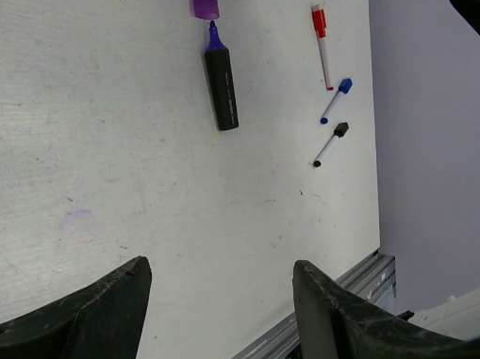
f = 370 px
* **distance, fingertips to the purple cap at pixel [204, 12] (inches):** 11.0
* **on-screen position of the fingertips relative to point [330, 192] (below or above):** below
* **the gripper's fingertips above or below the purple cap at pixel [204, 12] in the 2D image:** below
